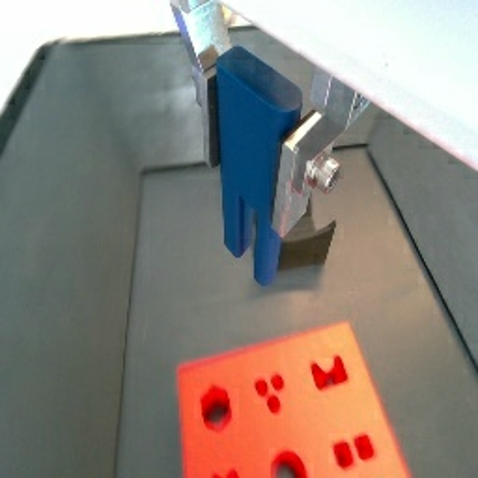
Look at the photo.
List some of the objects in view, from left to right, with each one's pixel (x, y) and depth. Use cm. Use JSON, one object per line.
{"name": "dark curved plastic part", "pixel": [258, 105], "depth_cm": 11.4}
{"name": "red board with holes", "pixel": [307, 406], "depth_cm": 33.9}

